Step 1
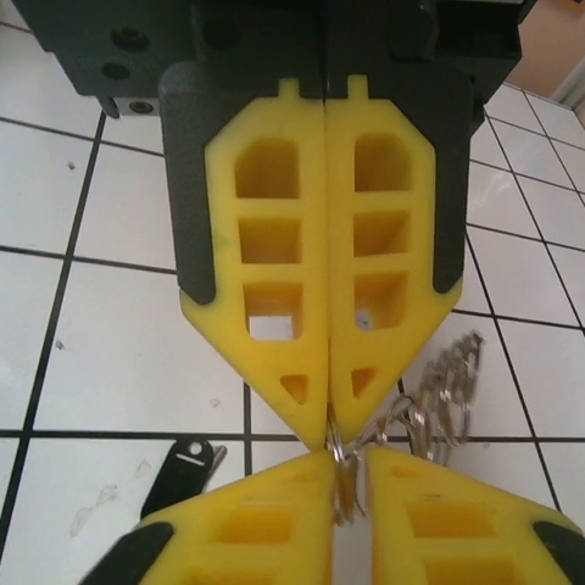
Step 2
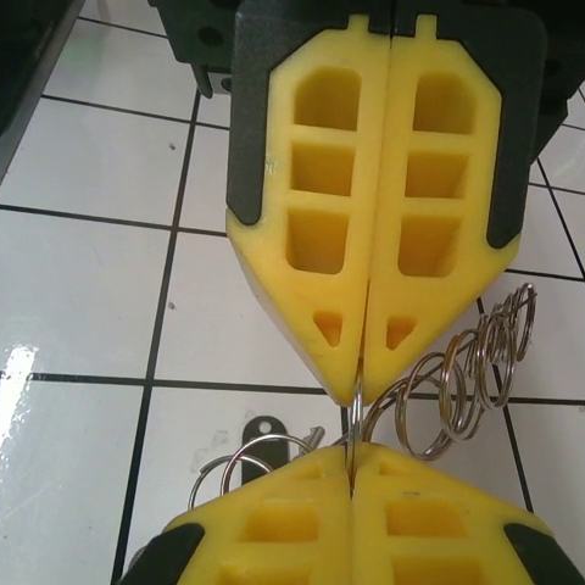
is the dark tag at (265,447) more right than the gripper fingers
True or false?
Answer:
False
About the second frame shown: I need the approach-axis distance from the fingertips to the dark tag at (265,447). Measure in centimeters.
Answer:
10.9 cm
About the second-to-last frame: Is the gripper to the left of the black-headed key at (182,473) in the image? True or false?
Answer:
False
